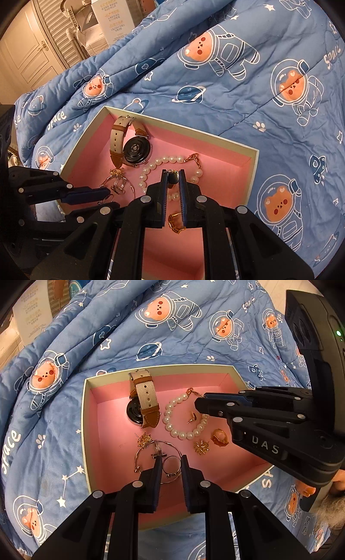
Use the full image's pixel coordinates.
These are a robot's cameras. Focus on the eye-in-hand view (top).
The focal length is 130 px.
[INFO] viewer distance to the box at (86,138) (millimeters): 153
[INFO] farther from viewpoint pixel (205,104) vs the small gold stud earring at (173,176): pixel (205,104)
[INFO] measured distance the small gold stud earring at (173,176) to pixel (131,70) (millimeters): 184
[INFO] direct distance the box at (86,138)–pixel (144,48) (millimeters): 161
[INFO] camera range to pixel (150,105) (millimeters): 213
